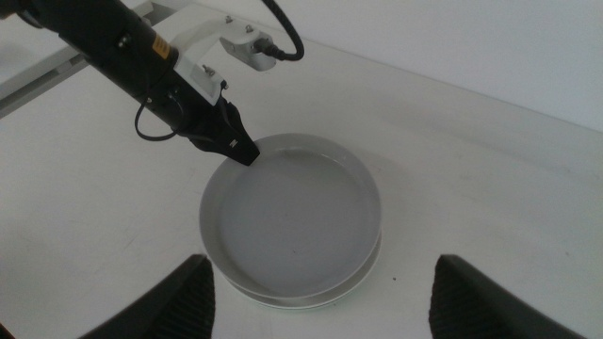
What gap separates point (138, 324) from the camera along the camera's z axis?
0.080m

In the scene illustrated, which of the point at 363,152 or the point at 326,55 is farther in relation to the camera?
the point at 326,55

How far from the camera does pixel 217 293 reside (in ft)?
1.434

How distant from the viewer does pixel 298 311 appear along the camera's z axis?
41.7 cm

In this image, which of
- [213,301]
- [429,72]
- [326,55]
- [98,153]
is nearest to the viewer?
[213,301]

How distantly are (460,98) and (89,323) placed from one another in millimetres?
543

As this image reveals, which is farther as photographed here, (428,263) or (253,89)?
(253,89)

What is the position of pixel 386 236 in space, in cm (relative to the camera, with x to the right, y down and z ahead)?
(10.0, 7.1, 46.6)

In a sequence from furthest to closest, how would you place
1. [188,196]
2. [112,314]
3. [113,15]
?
1. [188,196]
2. [112,314]
3. [113,15]

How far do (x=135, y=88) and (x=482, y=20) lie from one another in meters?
0.456

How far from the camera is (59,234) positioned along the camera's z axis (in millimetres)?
504

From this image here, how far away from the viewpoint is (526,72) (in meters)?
0.568

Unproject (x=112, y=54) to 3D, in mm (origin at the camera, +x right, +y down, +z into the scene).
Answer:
(-136, -88, 319)

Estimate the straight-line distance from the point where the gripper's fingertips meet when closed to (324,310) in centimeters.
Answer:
31.5

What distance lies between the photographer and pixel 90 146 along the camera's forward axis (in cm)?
60.6

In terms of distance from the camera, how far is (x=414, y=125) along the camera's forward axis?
0.579 m

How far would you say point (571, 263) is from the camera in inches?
16.80

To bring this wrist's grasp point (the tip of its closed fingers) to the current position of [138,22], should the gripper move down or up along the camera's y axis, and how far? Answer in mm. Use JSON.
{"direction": "up", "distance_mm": 148}

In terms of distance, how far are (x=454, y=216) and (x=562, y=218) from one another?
0.367 feet

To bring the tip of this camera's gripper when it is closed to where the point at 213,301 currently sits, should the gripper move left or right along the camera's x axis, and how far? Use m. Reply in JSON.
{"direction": "left", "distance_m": 0.030}

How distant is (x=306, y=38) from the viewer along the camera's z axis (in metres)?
0.761

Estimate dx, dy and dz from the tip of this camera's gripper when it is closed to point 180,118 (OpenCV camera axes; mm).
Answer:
(-108, -79, 256)

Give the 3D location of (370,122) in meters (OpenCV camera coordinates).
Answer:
(0.105, -0.068, 0.589)

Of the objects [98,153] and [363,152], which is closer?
[363,152]

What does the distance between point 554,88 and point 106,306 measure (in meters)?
0.596

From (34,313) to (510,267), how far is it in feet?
1.595

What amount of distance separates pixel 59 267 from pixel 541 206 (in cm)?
53.8
